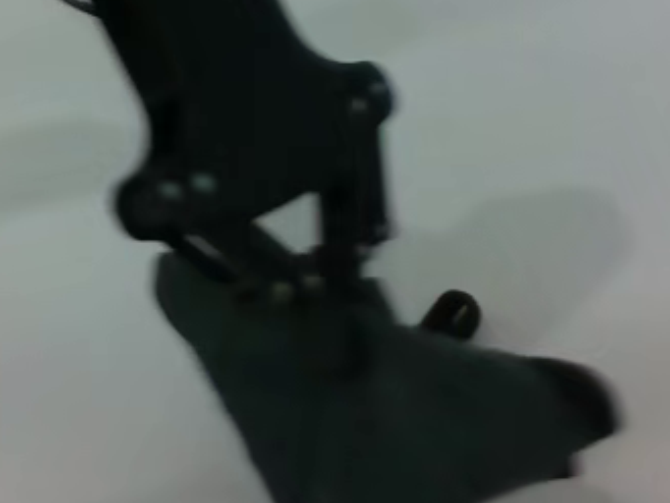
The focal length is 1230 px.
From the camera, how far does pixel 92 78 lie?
567 millimetres

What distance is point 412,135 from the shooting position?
519mm

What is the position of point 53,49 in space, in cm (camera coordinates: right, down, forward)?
(-13.7, -9.8, 58.9)

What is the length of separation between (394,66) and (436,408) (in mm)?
273

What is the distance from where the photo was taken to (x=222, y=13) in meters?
0.295

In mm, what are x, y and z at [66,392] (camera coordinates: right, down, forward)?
(-91, 48, 414)

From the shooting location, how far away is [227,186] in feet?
0.969

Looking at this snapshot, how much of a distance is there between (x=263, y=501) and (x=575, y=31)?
0.298 meters

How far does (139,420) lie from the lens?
0.403 m

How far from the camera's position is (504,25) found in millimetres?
585

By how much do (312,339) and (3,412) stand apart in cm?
14.4

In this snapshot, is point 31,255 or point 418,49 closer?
point 31,255

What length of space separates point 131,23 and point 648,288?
8.93 inches

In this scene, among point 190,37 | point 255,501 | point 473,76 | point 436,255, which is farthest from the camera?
point 473,76

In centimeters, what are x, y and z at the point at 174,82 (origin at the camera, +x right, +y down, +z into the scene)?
(-3.9, -4.1, 29.4)

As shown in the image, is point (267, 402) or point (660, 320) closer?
point (267, 402)

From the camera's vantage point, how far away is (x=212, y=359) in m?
0.334

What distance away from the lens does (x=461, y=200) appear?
48.5 centimetres

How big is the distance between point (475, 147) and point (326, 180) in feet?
0.711

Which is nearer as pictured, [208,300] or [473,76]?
[208,300]

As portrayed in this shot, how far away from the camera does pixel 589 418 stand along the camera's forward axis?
0.327 metres

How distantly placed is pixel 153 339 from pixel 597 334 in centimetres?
15.2

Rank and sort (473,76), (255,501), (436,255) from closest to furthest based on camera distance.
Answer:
(255,501) < (436,255) < (473,76)
